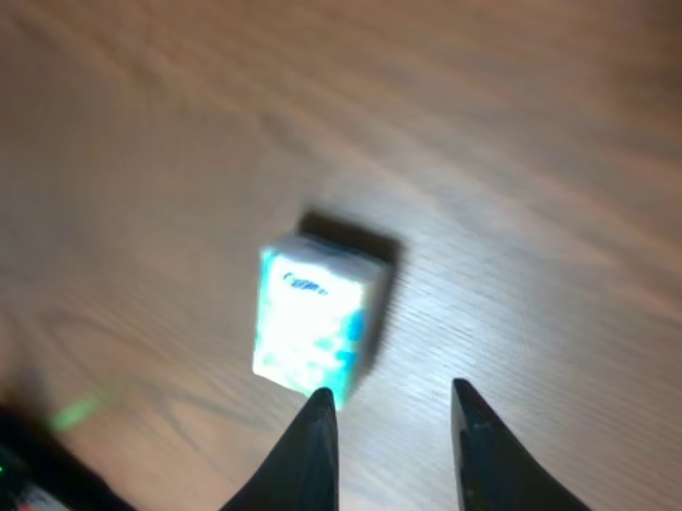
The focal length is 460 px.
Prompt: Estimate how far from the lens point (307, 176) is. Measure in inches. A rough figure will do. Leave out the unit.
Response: 9

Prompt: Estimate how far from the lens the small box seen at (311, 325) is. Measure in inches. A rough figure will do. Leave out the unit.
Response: 8

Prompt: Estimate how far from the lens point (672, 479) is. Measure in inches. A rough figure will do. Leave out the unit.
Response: 7

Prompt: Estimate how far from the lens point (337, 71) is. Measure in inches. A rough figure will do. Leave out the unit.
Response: 8

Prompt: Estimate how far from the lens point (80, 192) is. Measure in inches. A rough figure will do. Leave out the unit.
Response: 12

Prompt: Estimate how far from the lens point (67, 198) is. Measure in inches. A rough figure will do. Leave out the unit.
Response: 12

